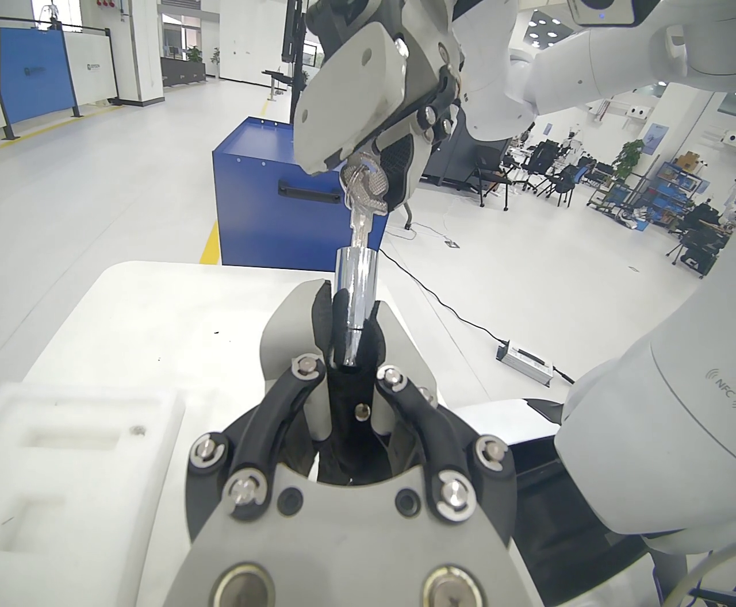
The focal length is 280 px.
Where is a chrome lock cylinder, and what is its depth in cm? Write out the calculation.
Pixel: (356, 288)
Endpoints: (354, 365), (357, 247)
Size in pixels = √((357 − 354)² + (365 − 247)²) = 118 px
Physical size ≈ 5.2 cm
Depth = focal length × physical size / size in pixels = 280 × 5.2 / 118 = 12.3 cm
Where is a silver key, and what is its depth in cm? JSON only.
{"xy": [363, 195], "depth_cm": 13.2}
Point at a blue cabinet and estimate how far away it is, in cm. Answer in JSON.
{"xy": [259, 195], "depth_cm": 60.9}
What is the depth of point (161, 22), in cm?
446.3
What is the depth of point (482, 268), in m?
2.376
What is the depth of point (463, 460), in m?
0.068
